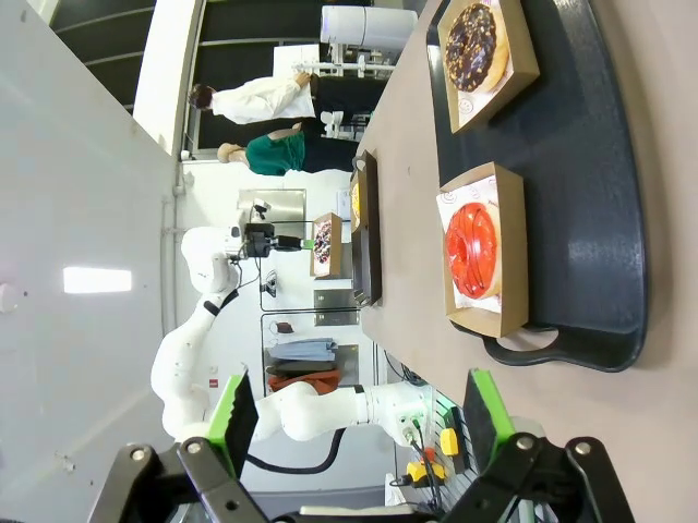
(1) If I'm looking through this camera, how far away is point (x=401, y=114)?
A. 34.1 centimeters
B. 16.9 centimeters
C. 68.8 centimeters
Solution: C
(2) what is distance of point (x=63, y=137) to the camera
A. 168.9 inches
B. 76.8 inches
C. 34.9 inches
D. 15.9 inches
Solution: B
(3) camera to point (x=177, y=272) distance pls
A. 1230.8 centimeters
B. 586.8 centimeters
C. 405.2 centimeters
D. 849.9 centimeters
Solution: C
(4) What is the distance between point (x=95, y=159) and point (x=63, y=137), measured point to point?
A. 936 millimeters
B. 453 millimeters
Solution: B
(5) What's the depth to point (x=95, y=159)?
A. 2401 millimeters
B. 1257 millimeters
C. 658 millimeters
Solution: A
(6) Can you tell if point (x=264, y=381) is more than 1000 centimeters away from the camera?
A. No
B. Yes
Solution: A
